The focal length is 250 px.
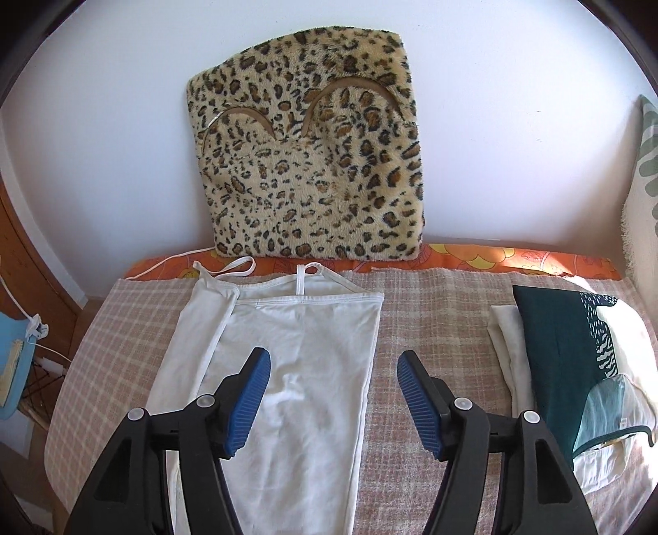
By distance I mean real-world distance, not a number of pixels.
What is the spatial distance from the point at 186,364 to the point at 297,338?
0.153 meters

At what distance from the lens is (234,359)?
28.2cm

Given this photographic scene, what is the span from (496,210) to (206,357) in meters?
0.534

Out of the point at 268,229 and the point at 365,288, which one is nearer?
the point at 365,288

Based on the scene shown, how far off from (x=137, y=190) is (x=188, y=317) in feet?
1.459

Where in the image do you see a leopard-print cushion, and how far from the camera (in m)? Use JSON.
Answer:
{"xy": [312, 164], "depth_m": 0.338}

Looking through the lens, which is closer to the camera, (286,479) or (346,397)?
(286,479)

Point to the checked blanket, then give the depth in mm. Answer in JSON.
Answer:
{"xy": [432, 312], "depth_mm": 289}

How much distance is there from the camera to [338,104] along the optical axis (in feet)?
0.894

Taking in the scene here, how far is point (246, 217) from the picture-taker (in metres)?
0.399

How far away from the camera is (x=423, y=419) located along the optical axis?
7.9cm

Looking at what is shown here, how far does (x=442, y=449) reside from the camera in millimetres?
60

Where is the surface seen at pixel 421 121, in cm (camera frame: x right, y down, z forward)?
(13.8, -25.2, 32.1)

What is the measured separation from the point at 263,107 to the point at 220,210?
0.191 m

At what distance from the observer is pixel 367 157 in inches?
12.07

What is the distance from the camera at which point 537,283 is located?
0.943ft

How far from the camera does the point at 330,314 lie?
1.004ft

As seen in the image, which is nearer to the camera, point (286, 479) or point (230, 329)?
point (286, 479)

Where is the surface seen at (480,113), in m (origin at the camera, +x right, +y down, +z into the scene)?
(0.235, -0.270, 0.284)
